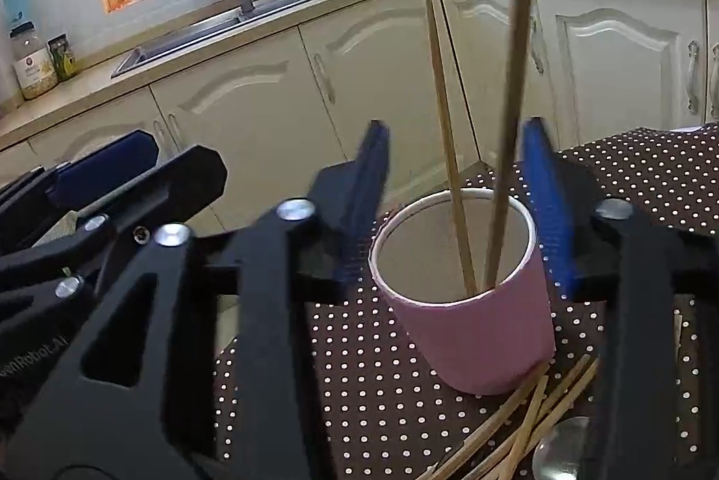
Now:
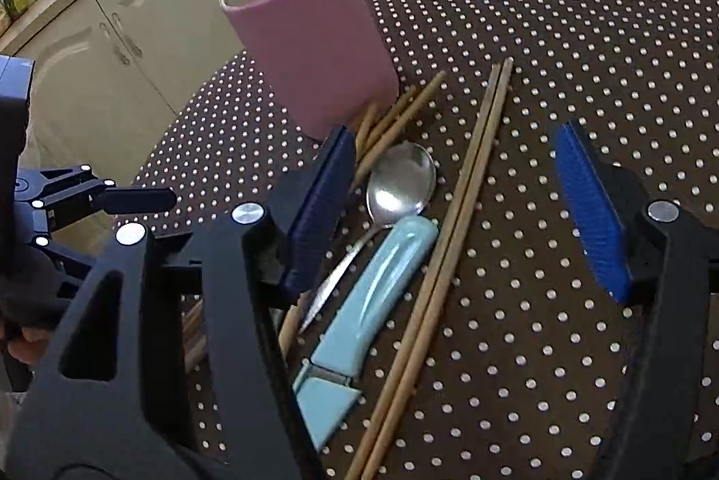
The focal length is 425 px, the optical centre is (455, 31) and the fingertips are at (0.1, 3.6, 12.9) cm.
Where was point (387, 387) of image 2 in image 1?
out of view
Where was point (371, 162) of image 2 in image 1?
[540, 438]
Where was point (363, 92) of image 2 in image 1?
[529, 363]
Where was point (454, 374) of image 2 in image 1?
out of view
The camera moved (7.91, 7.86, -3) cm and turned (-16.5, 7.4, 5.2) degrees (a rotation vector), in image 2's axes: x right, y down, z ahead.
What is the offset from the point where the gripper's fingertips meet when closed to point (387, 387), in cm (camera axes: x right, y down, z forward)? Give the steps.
Same point in image 1: out of view, so can't triangulate
Depth: about 13.3 cm
Right of the camera: about -3.0 cm
Down from the camera: about 15.4 cm
Offset = (right, down, depth) - fingertips = (-3.0, 15.4, 13.3) - (0.1, 3.6, 12.9) = (-3.1, 11.8, 0.4) cm
Between the fingers? no
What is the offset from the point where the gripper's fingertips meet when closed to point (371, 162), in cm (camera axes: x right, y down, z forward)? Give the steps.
Same point in image 1: (540, 438)
Lens distortion: too large to triangulate
Depth: about 22.7 cm
Right of the camera: about -4.7 cm
Down from the camera: about 7.4 cm
Offset = (right, down, depth) - fingertips = (-4.7, 7.4, 22.7) - (0.1, 3.6, 12.9) = (-4.8, 3.8, 9.8) cm
Between the fingers? no
